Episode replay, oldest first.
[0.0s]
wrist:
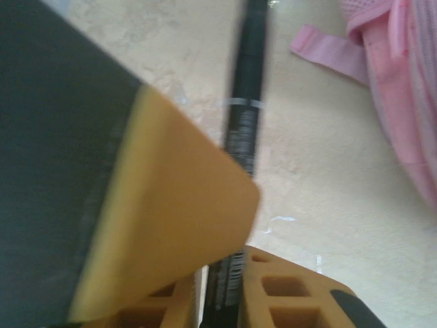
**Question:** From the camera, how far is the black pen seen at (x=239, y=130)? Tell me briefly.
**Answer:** The depth is 6.5 cm.

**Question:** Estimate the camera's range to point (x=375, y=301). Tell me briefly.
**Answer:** Maybe 18.8 cm.

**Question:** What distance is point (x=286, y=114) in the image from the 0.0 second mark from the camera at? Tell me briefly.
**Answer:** I'd estimate 24.1 cm.

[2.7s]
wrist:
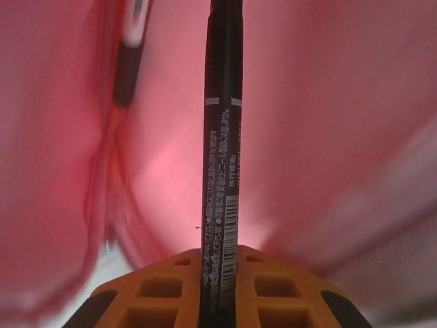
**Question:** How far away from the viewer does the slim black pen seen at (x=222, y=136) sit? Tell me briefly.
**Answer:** The depth is 6.1 cm.

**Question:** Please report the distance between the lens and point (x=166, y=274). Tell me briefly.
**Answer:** Estimated at 7.2 cm.

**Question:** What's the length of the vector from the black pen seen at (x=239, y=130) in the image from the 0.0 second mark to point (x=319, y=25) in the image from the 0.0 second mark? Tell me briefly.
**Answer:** roughly 22.5 cm

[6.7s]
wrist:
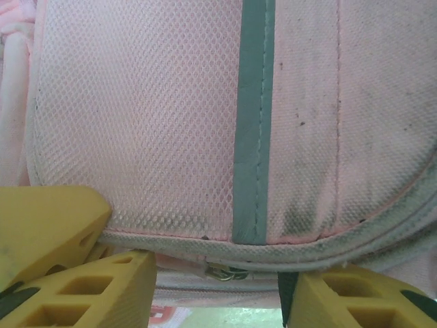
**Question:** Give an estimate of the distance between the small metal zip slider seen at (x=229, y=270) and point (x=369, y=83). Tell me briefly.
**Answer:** Around 6.8 cm, point to point.

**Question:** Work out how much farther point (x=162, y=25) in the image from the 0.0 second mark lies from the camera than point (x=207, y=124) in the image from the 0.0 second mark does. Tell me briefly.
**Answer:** 5.8 cm farther.

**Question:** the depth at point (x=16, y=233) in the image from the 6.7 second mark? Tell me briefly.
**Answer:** About 6.2 cm from the camera.

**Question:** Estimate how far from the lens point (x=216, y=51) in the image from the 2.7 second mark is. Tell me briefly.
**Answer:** 6.1 cm or so.

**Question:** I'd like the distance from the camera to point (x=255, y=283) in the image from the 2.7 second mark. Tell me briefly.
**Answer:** It's roughly 6.9 cm from the lens.

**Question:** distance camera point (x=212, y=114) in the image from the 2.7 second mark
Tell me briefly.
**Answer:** I'd estimate 6.0 cm.

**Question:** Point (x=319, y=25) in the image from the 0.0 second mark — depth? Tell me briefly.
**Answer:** I'd estimate 23.8 cm.

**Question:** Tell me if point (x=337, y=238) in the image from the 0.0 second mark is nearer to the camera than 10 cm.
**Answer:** No

